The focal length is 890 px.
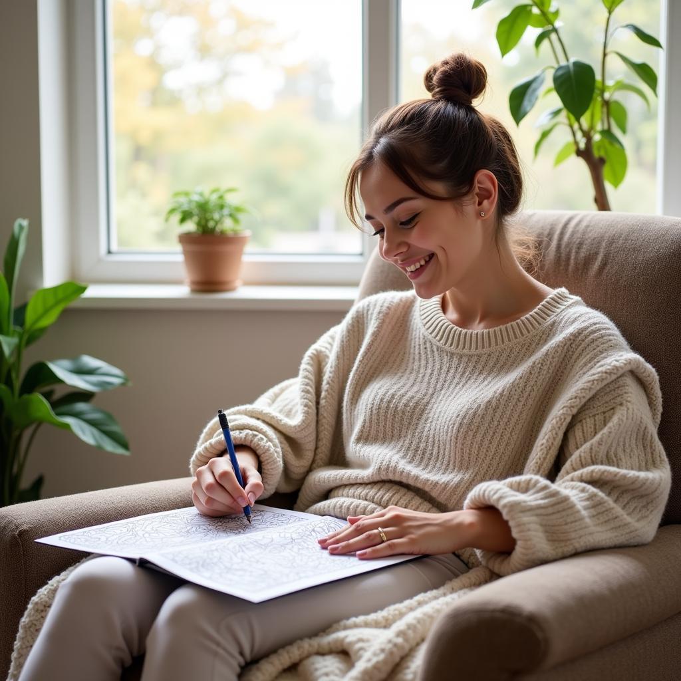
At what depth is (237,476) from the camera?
142cm

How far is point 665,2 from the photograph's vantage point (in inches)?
86.8

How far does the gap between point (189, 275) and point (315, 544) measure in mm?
1205

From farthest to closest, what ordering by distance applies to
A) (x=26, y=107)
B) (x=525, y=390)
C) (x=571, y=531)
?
(x=26, y=107) > (x=525, y=390) > (x=571, y=531)

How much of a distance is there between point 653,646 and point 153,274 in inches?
69.4

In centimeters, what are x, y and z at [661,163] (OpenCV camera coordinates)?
(82, -45, 226)

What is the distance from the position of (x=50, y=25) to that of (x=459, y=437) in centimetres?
162

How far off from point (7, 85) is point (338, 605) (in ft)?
5.49

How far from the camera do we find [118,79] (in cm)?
248

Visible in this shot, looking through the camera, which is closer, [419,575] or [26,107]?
[419,575]

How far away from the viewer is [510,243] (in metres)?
1.55

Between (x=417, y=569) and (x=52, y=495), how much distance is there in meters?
1.48

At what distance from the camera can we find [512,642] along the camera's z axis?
0.94 metres

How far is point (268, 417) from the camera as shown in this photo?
5.22ft

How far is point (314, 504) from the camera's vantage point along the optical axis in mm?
1581

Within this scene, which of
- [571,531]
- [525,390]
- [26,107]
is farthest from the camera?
[26,107]

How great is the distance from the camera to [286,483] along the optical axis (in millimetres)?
1620

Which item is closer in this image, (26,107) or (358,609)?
(358,609)

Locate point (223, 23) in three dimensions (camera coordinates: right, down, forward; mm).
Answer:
(-321, -871, 2439)

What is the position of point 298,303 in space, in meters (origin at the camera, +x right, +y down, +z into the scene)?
(-0.11, -0.09, 2.26)

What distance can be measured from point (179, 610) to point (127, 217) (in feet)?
5.41

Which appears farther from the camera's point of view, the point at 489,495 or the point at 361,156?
the point at 361,156

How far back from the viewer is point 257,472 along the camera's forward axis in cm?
146
